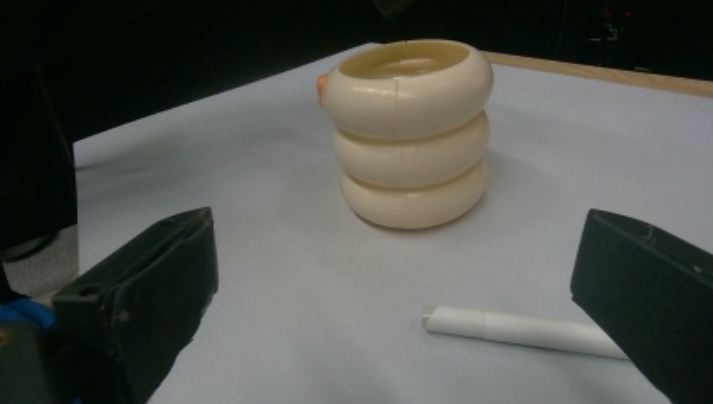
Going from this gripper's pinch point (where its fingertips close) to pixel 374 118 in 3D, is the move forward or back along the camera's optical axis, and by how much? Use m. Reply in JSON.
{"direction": "forward", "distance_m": 0.081}

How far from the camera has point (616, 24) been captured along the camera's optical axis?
4.894 ft

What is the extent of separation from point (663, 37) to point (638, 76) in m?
1.47

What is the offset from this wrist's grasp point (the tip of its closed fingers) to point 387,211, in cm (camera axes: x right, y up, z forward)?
(1.1, 0.1, 11.7)

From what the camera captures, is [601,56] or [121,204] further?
[601,56]

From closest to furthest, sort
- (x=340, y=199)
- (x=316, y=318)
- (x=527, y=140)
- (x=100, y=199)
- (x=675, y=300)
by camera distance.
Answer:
(x=675, y=300), (x=316, y=318), (x=340, y=199), (x=527, y=140), (x=100, y=199)

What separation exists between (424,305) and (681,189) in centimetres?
18.8

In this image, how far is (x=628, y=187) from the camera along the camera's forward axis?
0.24m

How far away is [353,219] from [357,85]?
0.325ft

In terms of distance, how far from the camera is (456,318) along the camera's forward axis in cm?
17.1

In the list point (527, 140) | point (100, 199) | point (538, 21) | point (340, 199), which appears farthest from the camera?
point (538, 21)

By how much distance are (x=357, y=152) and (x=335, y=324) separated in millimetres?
96

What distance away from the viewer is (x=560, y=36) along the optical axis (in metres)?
1.38

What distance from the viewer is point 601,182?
0.25 metres

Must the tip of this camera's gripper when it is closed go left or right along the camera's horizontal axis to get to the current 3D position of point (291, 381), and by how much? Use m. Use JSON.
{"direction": "left", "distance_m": 0.039}

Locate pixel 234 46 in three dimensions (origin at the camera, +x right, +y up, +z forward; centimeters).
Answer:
(-25.8, 33.0, 77.5)

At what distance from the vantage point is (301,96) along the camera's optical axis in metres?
0.49

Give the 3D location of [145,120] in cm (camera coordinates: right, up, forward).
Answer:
(-30.2, 11.7, 52.3)

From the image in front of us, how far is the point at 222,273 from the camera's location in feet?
0.77

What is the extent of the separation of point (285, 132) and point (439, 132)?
0.799 feet

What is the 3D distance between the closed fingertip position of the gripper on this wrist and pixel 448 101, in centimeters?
10.3

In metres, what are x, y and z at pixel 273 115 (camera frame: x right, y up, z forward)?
(-0.102, 0.106, 0.450)

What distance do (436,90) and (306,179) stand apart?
0.519 feet

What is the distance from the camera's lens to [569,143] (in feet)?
0.97

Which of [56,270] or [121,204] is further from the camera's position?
[56,270]

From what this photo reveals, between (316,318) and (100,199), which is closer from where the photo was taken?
(316,318)

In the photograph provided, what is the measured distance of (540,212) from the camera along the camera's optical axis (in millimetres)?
236
